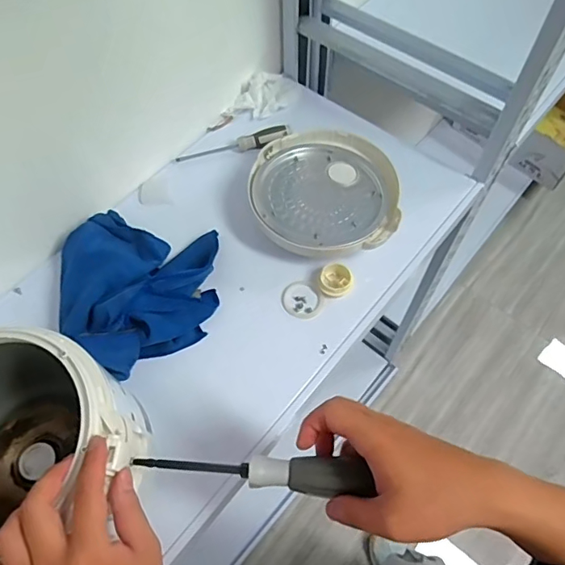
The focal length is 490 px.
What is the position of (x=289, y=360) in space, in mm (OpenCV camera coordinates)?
(9, 98, 611)

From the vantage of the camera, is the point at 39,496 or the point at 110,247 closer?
the point at 39,496

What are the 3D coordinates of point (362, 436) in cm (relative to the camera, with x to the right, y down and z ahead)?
(5.9, 11.3, 35.9)

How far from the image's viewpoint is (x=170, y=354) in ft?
1.989

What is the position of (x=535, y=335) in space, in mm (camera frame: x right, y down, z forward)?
(850, 178, 1637)

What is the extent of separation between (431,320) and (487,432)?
0.390m

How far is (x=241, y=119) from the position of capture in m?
0.816

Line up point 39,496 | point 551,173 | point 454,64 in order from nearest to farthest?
point 39,496 → point 454,64 → point 551,173

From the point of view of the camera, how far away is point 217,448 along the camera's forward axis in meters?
0.550

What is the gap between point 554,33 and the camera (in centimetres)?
54.6

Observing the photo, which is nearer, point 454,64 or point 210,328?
point 210,328

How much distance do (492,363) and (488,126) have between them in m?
1.093

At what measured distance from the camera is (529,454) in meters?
1.462

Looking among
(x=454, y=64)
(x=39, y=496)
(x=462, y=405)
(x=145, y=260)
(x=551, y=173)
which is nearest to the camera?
(x=39, y=496)

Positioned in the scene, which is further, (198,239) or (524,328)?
(524,328)

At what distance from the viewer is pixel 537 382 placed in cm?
153.9

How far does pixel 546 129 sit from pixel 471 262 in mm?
677

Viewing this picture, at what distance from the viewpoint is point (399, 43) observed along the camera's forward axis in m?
0.784

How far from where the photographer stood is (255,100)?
2.671 feet

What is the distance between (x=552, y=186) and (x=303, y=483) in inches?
72.31

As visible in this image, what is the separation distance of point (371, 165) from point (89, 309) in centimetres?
43.1

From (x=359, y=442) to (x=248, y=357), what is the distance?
27.5cm

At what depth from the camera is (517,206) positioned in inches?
75.07
